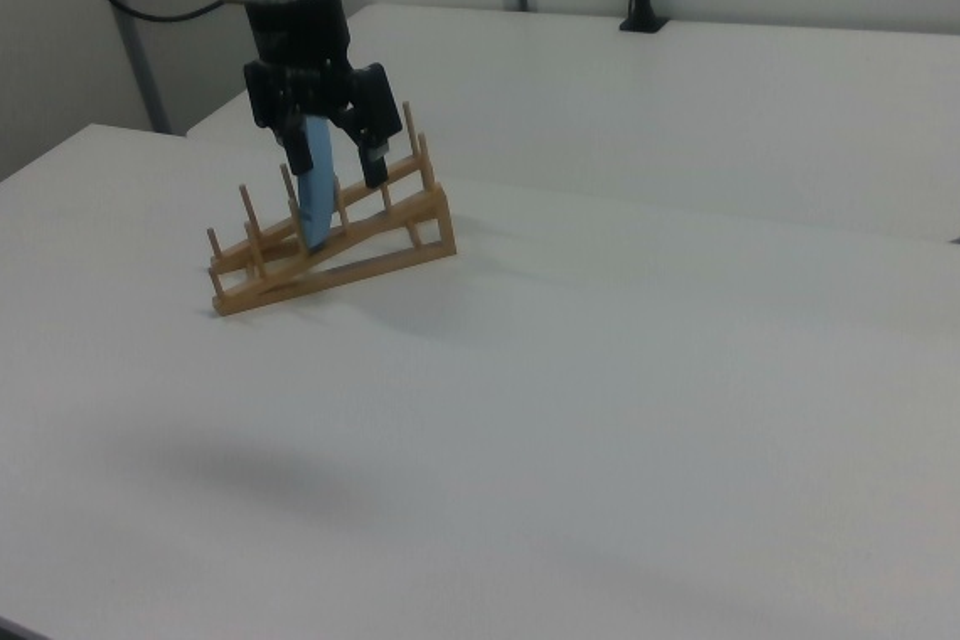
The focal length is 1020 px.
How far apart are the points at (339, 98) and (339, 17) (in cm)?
6.4
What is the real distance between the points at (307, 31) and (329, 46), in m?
0.022
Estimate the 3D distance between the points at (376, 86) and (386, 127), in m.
0.034
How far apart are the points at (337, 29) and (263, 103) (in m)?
0.116
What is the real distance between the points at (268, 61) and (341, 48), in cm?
5.8
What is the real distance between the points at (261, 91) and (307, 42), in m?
0.103
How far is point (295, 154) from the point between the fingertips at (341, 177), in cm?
4.9
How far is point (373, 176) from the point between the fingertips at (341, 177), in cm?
5.1
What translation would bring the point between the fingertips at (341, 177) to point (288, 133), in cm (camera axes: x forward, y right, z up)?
0.4, -4.6, 3.8
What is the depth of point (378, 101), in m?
0.811
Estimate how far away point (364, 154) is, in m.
0.838
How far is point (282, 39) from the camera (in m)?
0.795
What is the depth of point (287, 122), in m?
0.874
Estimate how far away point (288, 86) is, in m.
0.840
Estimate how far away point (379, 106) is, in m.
0.812
